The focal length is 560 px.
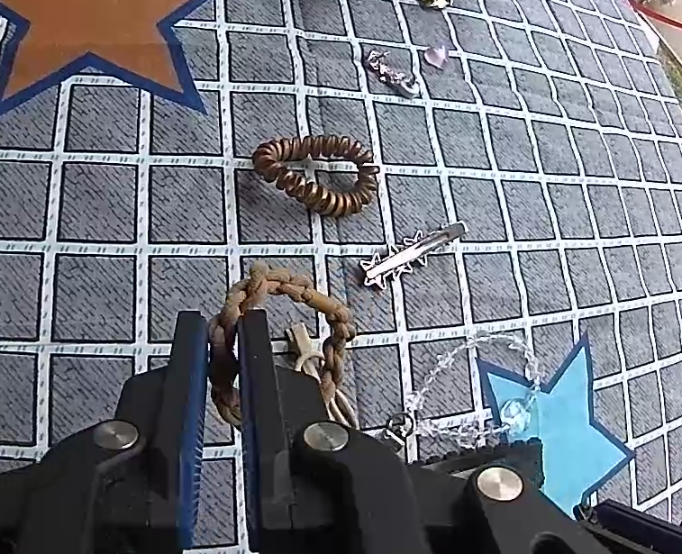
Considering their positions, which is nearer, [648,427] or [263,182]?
[263,182]

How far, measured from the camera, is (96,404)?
0.657ft

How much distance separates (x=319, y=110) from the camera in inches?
11.01

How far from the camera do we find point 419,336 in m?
0.264

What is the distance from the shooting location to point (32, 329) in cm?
19.7

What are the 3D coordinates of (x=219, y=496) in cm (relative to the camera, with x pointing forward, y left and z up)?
(20.9, 4.5, -9.0)

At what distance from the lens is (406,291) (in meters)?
0.268

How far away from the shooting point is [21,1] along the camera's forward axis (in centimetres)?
23.0

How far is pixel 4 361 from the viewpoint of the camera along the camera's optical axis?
189mm

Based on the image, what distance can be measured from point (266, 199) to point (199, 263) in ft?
0.147

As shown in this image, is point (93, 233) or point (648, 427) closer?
point (93, 233)

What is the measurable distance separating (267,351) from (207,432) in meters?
0.124

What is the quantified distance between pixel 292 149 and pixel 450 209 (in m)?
0.093

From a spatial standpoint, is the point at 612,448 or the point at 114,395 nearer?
the point at 114,395

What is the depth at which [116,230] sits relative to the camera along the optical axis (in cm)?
22.2

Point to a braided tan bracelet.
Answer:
[338,319]

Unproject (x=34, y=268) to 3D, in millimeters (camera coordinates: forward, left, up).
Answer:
(203, 124, 0)

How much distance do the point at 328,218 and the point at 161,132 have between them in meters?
0.088
